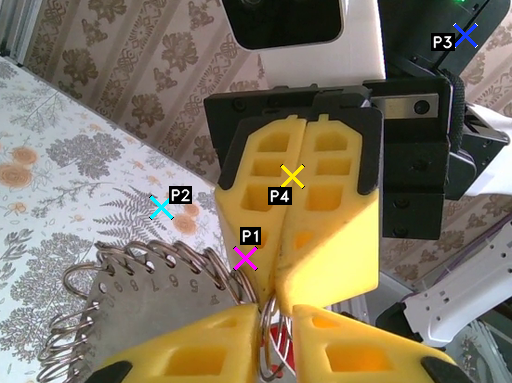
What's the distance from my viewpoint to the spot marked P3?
About 19.5 centimetres.
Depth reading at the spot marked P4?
About 11.2 centimetres.
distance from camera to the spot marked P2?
About 58.2 centimetres.
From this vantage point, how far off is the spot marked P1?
About 10.0 centimetres.
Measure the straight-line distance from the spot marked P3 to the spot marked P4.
About 15.8 centimetres.
